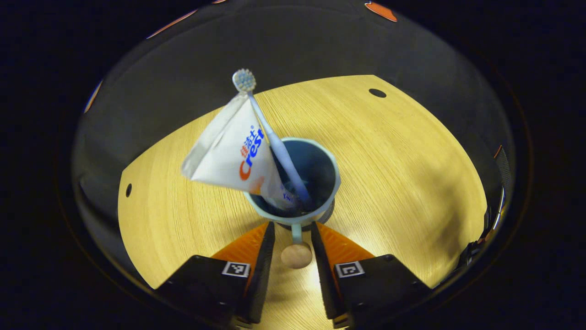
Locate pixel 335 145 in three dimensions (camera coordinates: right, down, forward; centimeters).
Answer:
(9.9, -6.1, 32.7)

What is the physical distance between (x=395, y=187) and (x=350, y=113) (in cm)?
26.4

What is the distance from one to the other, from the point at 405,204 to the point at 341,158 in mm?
203

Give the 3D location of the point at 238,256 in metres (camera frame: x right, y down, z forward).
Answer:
(-0.037, 0.069, 0.079)

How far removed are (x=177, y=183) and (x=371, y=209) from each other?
48.1 centimetres

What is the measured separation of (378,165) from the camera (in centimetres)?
30.8

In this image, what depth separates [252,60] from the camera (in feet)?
0.841

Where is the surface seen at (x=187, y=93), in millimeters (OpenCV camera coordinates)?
(-274, -221, 256)

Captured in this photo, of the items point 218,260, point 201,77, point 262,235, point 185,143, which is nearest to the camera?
point 218,260

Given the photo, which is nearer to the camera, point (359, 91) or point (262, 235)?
point (262, 235)

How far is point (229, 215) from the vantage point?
265mm

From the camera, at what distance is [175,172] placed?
12.72 inches

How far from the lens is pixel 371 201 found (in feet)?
0.885

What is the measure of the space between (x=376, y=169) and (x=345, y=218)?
0.489 feet

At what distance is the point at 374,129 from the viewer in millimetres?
358

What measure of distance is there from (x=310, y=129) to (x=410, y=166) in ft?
0.976

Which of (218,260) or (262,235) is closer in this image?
(218,260)

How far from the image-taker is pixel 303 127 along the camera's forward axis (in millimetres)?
346

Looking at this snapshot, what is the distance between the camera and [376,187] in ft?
0.931

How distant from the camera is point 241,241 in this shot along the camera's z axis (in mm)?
100

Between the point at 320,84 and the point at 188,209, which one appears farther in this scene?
the point at 320,84

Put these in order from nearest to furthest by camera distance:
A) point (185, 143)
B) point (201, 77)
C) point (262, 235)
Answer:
point (262, 235), point (201, 77), point (185, 143)

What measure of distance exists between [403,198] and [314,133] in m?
0.282
